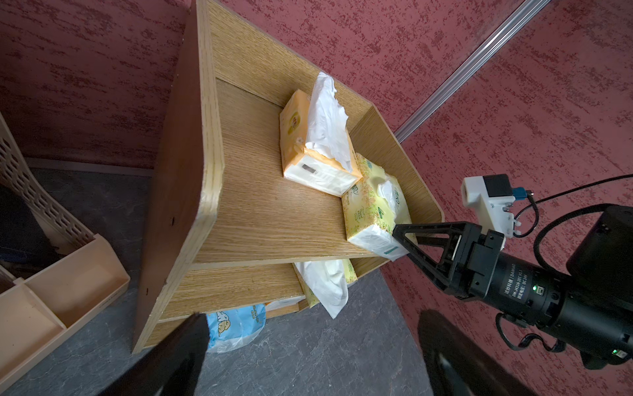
Tell me how far into the scene pixel (445, 240) sits, measured from the camera. [millimeters] Format: JSON
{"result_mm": 297}

Tell me how far into the scene pixel (71, 197) sits, measured from the camera. [millimeters] Format: JSON
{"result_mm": 404}

Tell me how far into the scene pixel (294, 44) sits, measured from the camera. [millimeters] Format: JSON
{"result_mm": 436}

Tell me how far into the scene pixel (83, 206) sits, measured from the camera. [millimeters] Format: JSON
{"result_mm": 407}

